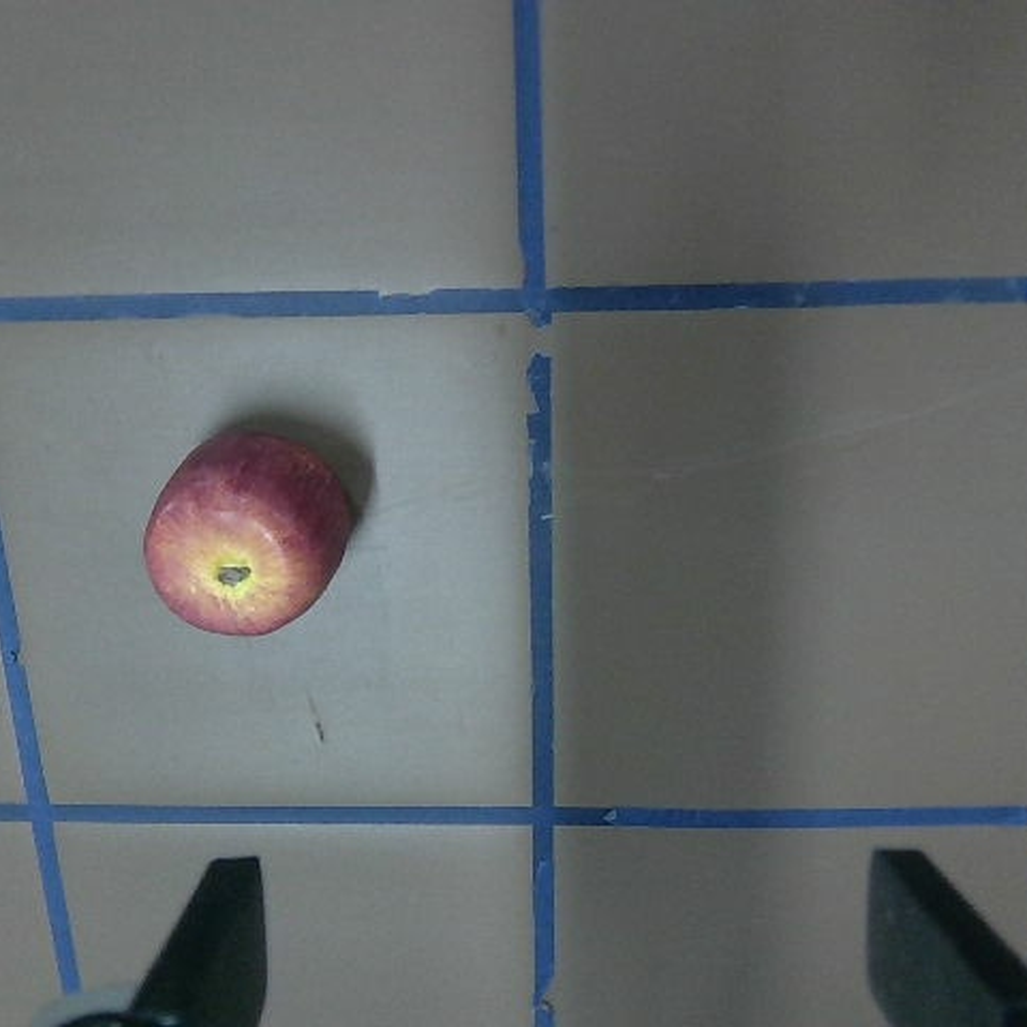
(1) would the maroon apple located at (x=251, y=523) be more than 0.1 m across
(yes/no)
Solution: No
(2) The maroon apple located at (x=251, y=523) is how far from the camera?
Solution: 35.9 cm
